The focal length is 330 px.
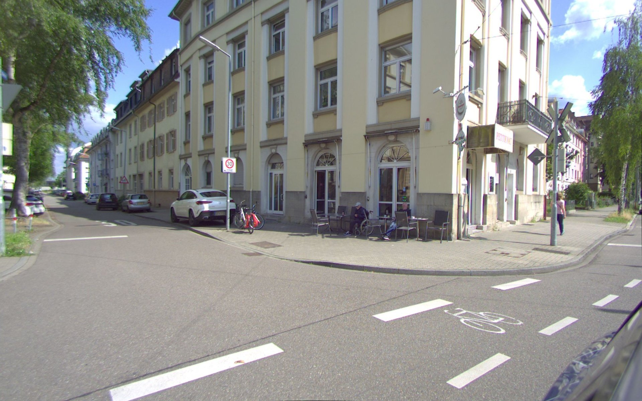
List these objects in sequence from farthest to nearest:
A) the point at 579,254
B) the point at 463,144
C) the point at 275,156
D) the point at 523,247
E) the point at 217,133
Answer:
1. the point at 217,133
2. the point at 275,156
3. the point at 463,144
4. the point at 523,247
5. the point at 579,254

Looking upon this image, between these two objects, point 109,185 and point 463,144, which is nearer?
point 463,144

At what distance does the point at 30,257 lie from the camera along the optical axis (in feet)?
25.2

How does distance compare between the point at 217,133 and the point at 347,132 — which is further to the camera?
the point at 217,133

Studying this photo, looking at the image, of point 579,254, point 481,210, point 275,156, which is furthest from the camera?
point 275,156

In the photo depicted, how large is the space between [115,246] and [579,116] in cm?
9865

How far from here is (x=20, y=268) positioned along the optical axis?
6581 millimetres

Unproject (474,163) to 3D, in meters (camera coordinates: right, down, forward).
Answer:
(6.49, -1.30, 13.65)

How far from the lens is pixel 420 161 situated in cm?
1213

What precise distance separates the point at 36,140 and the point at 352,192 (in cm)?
2357

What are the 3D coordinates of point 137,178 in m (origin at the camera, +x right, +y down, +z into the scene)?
(-20.29, -1.97, 37.57)

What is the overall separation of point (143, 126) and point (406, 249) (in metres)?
34.5

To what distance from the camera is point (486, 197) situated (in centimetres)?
1354

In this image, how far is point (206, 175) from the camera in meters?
23.4

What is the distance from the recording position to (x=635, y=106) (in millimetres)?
23532

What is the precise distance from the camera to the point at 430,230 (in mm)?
11743

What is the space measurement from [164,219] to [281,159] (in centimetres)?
786

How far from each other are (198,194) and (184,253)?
6949 millimetres

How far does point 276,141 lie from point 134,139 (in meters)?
29.1

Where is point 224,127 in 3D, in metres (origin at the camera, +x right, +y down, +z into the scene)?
(-5.81, -4.22, 20.96)

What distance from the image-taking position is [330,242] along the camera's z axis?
10915 mm

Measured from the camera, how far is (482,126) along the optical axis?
11690mm

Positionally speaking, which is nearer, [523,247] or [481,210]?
[523,247]
